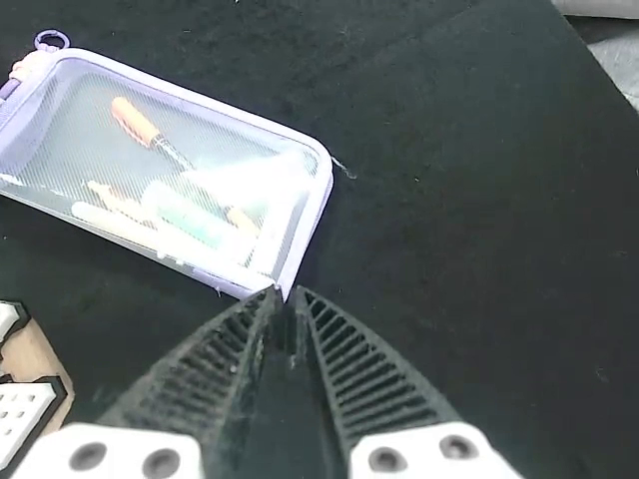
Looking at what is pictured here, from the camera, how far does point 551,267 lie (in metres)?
0.360

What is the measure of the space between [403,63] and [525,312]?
0.230m

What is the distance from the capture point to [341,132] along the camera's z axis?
369 mm

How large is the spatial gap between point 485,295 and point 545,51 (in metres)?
0.243

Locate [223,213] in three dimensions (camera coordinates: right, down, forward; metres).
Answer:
(-0.060, -0.014, 0.300)

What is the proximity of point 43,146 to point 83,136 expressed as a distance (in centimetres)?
2.6

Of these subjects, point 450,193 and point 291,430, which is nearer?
point 291,430

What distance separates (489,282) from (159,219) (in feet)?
0.809

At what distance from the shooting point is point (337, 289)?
1.090 ft

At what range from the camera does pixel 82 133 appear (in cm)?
31.2

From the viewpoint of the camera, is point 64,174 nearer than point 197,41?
Yes

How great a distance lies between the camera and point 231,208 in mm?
300

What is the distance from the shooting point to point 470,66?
1.325 feet

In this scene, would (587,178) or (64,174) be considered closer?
(64,174)

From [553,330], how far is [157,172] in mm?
313

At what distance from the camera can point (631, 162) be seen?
1.304ft

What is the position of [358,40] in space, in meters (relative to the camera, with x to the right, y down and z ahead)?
(0.039, -0.169, 0.396)

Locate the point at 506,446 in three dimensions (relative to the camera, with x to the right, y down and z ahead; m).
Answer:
(0.135, 0.149, 0.319)

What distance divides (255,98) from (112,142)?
11.6 centimetres

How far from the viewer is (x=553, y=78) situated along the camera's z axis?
1.353 ft

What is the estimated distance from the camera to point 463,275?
349mm
